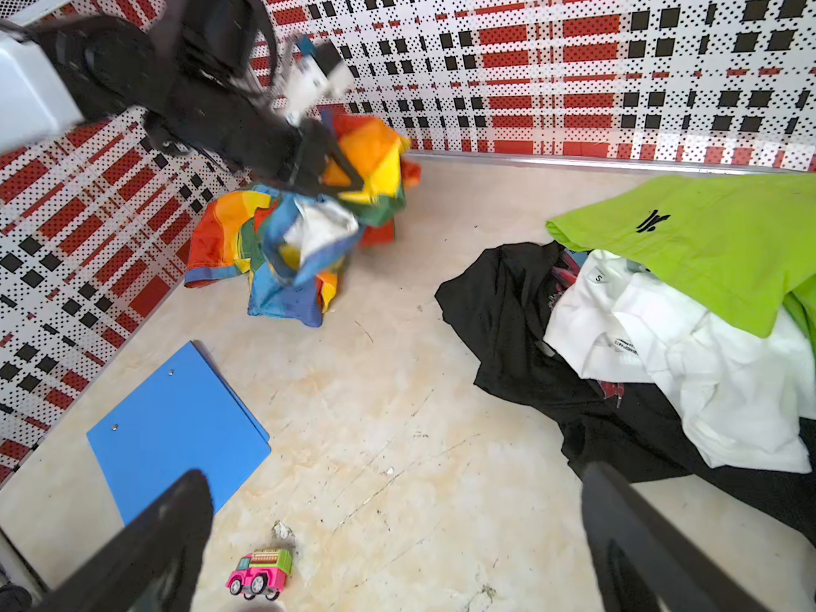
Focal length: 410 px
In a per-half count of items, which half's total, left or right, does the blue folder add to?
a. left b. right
a
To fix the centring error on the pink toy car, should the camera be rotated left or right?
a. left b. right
a
